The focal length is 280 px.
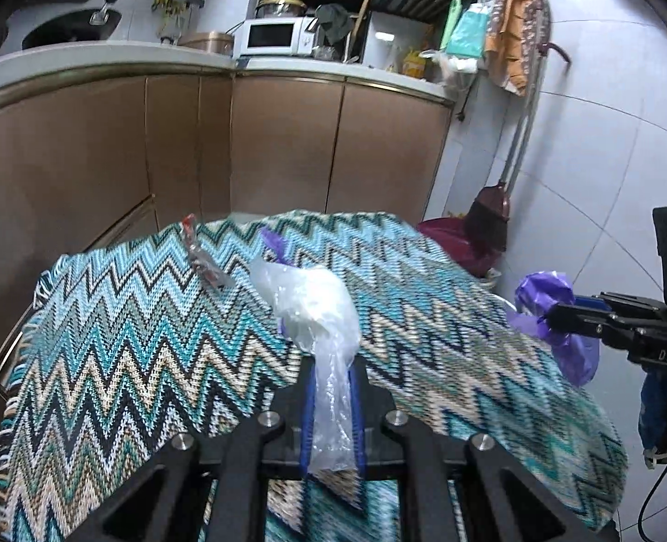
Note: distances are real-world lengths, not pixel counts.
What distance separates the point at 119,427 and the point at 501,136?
122.8 centimetres

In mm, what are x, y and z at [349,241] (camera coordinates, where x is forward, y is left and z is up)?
(402, -23, 41)

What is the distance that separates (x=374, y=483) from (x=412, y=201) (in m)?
1.214

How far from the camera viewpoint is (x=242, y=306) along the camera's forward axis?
0.273 meters

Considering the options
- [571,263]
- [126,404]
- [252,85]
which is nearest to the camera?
[126,404]

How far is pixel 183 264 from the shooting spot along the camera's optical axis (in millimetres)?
309

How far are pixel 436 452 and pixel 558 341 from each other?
156 millimetres

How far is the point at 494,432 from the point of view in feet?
0.614

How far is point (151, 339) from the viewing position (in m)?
0.216

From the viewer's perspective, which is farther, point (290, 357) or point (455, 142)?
point (455, 142)

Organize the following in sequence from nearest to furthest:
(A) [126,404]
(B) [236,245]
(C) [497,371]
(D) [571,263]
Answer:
(A) [126,404]
(C) [497,371]
(B) [236,245]
(D) [571,263]

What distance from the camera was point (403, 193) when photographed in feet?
3.936

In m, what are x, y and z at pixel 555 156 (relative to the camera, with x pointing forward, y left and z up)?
(0.568, -0.623, 0.339)

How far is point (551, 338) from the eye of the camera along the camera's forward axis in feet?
0.487

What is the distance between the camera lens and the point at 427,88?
90.7 cm

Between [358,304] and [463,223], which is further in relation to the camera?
[463,223]

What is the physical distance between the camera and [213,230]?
371 mm

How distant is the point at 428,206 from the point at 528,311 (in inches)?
45.40

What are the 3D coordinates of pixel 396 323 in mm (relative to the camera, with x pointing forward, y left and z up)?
(284, -66, -54)

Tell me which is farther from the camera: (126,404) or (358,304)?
(358,304)

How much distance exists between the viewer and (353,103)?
0.977m

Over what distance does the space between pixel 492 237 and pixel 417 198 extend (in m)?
0.567

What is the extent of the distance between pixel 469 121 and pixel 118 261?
43.02 inches
